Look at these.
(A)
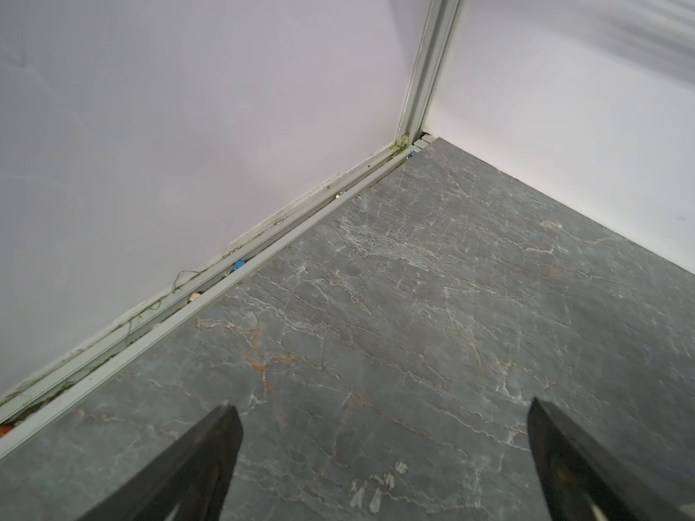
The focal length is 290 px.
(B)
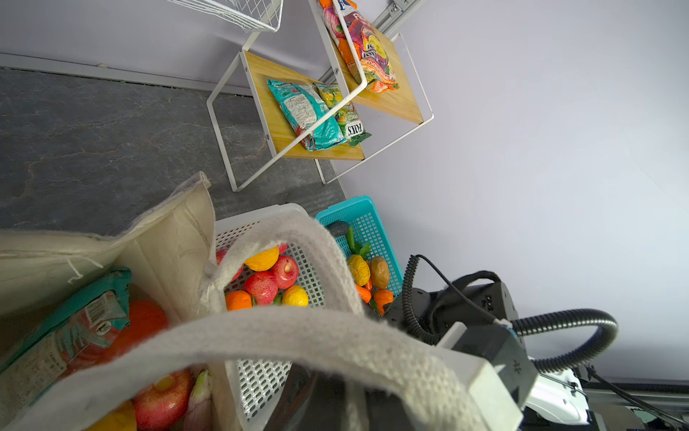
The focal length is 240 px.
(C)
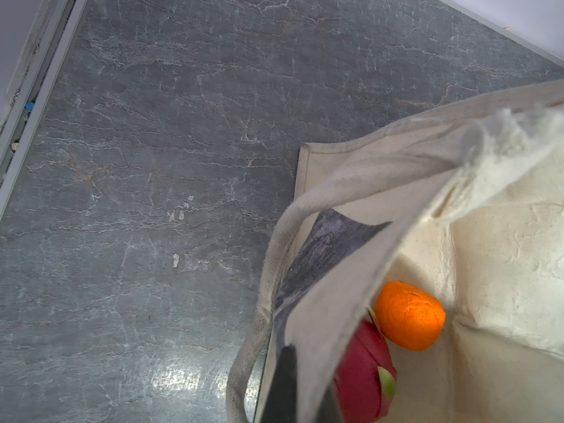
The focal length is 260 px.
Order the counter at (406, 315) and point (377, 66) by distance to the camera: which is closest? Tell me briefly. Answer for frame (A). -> Of the counter at (406, 315) and point (377, 66), the camera is closer to the counter at (406, 315).
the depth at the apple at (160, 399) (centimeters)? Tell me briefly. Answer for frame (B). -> The apple at (160, 399) sits 27.3 centimetres from the camera.
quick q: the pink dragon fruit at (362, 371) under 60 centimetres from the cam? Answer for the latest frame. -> Yes
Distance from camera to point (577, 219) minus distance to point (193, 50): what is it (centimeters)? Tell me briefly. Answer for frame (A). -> How much farther point (577, 219) is than point (193, 50) from the camera: 18.0 centimetres.
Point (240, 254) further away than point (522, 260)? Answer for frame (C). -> Yes
